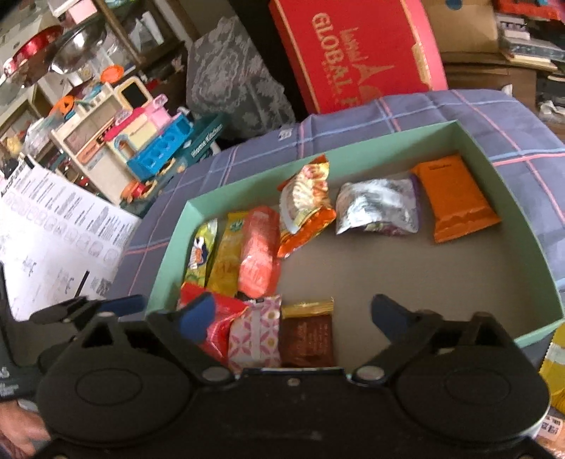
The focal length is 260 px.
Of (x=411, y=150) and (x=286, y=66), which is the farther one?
(x=286, y=66)

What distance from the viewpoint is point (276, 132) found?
19.86 inches

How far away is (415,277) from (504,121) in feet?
1.026

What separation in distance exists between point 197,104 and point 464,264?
117.0cm

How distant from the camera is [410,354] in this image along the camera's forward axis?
0.060m

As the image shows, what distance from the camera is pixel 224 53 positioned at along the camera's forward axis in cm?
86.2

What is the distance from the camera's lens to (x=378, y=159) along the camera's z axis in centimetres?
28.9

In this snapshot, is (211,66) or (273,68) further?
(211,66)

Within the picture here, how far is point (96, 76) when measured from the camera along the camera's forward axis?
75.4cm

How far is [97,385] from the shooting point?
0.040 meters

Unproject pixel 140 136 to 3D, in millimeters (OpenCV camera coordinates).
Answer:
(-556, -350, 797)

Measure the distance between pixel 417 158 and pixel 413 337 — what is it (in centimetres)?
26.7

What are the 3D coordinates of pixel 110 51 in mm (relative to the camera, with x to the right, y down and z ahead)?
(-821, -818, 747)

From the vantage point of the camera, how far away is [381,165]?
11.56 inches

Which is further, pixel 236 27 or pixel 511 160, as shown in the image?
pixel 236 27

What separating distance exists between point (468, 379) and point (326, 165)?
24.7 centimetres

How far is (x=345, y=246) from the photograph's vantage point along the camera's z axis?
0.878ft

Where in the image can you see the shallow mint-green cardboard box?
[523, 244]
